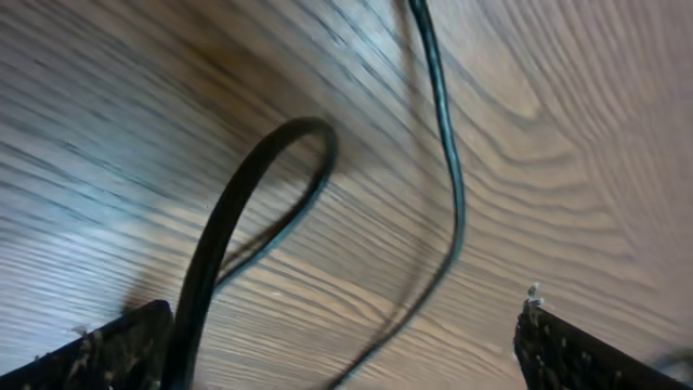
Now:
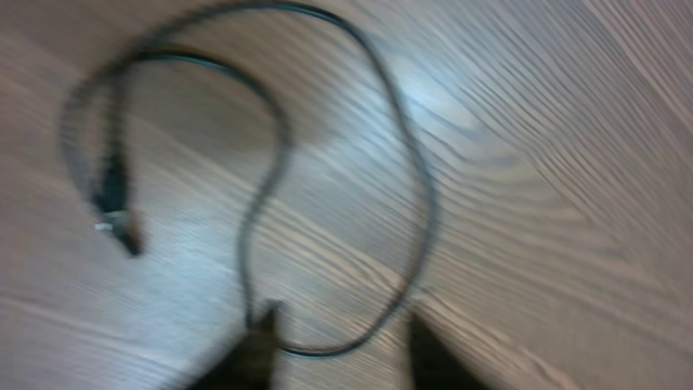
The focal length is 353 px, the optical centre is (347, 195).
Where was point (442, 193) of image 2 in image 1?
[470, 205]
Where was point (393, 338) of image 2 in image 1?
[380, 369]
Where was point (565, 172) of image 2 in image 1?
[615, 175]
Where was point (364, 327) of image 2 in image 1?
[344, 363]
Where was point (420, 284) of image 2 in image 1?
[422, 311]
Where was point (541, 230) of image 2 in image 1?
[568, 240]
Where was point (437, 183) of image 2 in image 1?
[469, 193]
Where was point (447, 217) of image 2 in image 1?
[470, 234]
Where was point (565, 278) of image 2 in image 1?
[573, 287]
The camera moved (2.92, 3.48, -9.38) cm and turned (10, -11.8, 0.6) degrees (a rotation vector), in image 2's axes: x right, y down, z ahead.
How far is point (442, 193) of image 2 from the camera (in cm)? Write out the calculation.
Same point in image 1: (470, 205)
Lens distortion: small
Without the rotation = (470, 205) rotated by (-10, 11.8, -0.6) degrees = (564, 270)
Shift in x = 564 − 442 = 122 px
Pixels from centre = 564 − 347 = 217 px
Depth = (focal length × move right − pixels from centre × move ahead) / shift = (353 × 2.92 − 217 × (-9.38)) / 122 = (1030.76 − (-2035.46)) / 122 = 3066.22 / 122 = 25.1 cm
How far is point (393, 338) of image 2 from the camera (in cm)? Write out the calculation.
Same point in image 1: (380, 369)
Lens distortion: small
Without the rotation = (380, 369) rotated by (-10, 11.8, -0.6) degrees = (467, 464)
Shift in y = 464 − 338 = 126 px
Pixels from centre = 464 − 195 = 269 px
Depth = (focal length × move down − pixels from centre × move ahead) / shift = (353 × 3.48 − 269 × (-9.38)) / 126 = (1228.44 − (-2523.22)) / 126 = 3751.66 / 126 = 29.8 cm
